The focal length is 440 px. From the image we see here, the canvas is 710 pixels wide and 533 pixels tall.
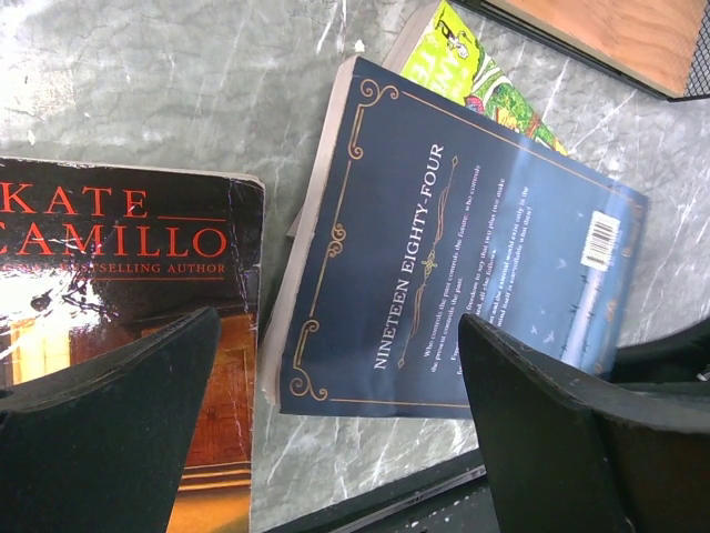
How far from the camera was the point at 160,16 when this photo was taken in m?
0.165

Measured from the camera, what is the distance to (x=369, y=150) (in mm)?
176

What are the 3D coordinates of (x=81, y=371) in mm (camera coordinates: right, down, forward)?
(-56, 21, 89)

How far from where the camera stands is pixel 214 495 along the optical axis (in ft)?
0.627

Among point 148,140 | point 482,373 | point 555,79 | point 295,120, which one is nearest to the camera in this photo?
point 482,373

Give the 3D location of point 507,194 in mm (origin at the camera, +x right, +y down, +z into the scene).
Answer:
(78, -38, 219)

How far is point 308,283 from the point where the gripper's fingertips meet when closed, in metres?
0.031

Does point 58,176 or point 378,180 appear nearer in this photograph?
point 58,176

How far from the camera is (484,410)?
12.0cm

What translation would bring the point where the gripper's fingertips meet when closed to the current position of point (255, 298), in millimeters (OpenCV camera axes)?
(-34, -6, 29)

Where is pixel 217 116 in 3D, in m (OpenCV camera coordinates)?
(-0.057, -0.065, 0.183)

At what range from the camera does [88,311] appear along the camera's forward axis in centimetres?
15.6

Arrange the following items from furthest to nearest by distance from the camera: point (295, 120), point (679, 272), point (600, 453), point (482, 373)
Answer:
1. point (679, 272)
2. point (295, 120)
3. point (482, 373)
4. point (600, 453)

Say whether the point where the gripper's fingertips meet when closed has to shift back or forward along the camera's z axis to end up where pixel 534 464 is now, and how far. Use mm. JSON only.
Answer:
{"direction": "back", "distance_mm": 63}

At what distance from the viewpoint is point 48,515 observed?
2.82 inches

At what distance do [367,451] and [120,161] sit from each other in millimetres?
208

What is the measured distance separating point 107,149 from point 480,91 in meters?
0.174

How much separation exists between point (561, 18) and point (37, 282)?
0.966 ft

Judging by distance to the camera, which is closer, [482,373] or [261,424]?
[482,373]

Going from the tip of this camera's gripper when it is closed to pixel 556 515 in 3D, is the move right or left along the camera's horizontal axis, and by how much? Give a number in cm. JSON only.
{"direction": "right", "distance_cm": 4.3}

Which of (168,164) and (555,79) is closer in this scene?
(168,164)

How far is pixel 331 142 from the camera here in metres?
0.171

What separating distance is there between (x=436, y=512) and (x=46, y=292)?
0.286m

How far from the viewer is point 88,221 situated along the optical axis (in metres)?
0.150

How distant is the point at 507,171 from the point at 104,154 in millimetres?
180

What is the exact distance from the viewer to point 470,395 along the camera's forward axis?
133mm

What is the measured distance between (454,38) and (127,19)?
141 millimetres
